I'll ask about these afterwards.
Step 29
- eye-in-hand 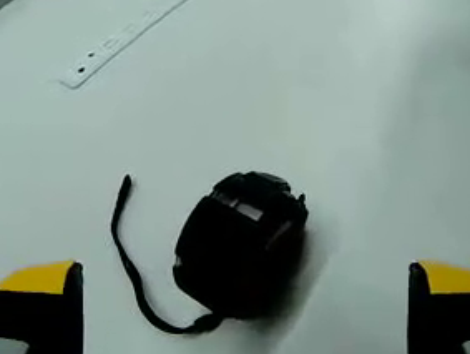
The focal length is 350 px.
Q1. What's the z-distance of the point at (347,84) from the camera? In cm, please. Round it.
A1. That's 34 centimetres.

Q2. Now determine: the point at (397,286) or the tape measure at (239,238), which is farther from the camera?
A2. The point at (397,286) is farther.

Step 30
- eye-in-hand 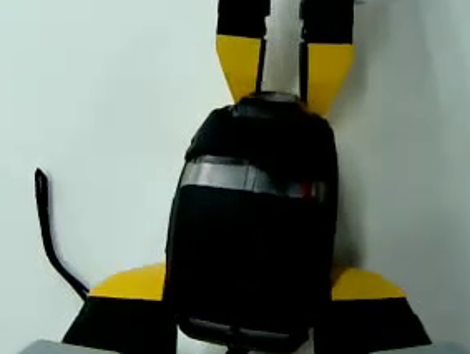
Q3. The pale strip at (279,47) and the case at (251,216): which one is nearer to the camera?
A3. the case

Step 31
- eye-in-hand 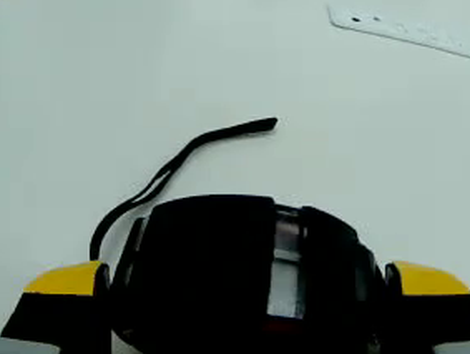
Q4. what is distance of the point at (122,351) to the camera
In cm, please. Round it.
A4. It's 15 centimetres away.

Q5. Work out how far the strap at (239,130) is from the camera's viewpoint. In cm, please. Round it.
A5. 24 centimetres.

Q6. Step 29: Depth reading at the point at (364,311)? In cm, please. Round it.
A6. Maybe 22 centimetres.

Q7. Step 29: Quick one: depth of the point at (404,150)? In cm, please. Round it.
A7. I'd estimate 28 centimetres.

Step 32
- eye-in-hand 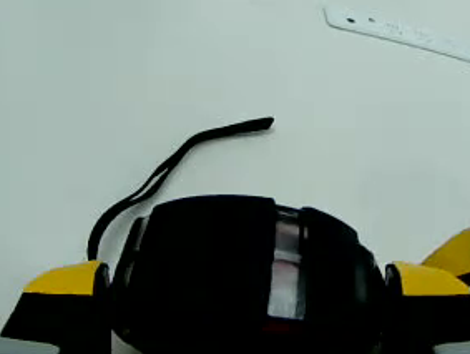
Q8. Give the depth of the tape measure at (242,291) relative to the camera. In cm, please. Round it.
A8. 8 centimetres.

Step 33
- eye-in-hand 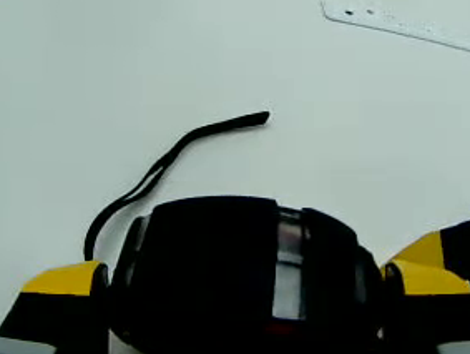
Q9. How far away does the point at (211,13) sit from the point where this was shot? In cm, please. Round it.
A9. About 34 centimetres from the camera.

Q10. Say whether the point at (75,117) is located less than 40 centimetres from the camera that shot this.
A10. Yes

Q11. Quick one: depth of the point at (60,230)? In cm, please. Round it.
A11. The point at (60,230) sits about 18 centimetres away.

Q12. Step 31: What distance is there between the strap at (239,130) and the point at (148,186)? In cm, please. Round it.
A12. That's roughly 8 centimetres.

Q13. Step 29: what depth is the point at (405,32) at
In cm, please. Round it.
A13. Maybe 38 centimetres.

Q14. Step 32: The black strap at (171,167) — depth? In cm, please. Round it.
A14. Looks like 21 centimetres.

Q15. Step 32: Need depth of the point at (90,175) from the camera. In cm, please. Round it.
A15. About 20 centimetres.

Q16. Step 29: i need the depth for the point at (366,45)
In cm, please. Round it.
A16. About 37 centimetres.

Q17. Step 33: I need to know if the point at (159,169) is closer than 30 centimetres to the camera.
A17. Yes

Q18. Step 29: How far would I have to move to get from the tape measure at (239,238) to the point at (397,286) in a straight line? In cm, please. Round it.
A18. ~13 centimetres

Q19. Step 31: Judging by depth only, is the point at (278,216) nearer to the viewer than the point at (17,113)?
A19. Yes

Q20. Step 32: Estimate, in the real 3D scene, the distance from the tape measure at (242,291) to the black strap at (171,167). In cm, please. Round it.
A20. roughly 14 centimetres

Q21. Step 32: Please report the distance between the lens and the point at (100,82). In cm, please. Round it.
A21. The depth is 26 centimetres.

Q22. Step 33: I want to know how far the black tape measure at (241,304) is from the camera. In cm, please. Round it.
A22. Approximately 8 centimetres.

